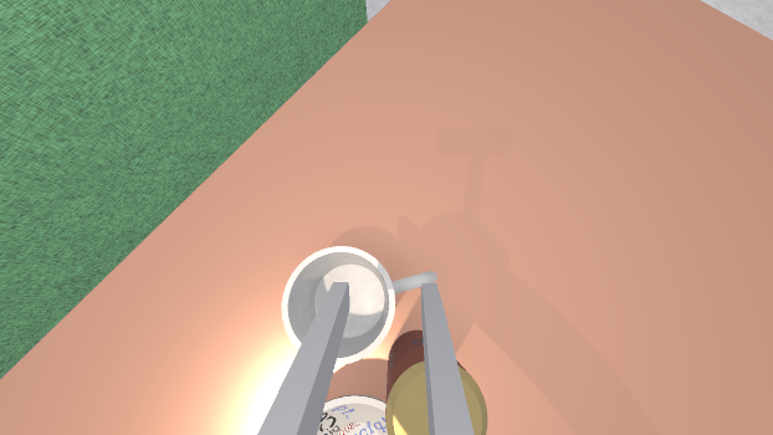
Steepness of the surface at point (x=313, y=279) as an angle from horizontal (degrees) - 84 degrees
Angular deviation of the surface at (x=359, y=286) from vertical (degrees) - 90 degrees
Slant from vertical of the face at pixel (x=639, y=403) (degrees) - 90 degrees
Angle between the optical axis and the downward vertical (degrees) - 12 degrees
